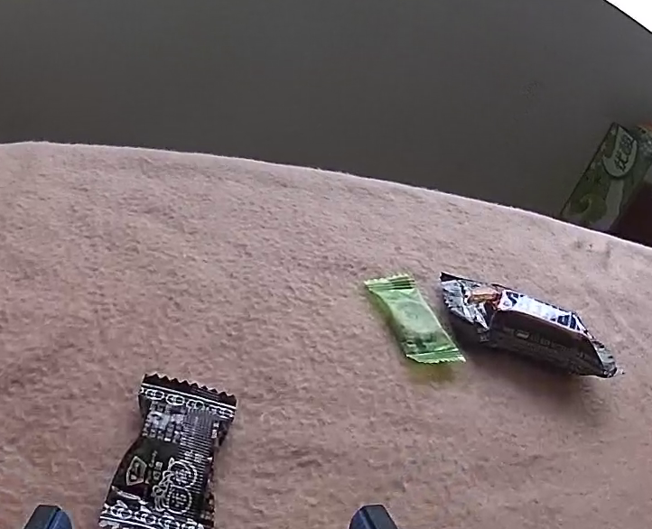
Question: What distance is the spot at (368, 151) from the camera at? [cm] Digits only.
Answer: 81.4

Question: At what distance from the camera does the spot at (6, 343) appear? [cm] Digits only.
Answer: 14.7

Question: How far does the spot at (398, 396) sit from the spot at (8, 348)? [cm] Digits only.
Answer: 13.0

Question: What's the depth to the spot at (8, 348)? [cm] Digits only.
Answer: 14.6

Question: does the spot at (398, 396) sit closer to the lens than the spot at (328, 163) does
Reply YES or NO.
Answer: YES

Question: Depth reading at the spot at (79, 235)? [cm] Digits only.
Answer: 19.6

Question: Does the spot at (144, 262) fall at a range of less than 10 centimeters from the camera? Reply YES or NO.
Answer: NO

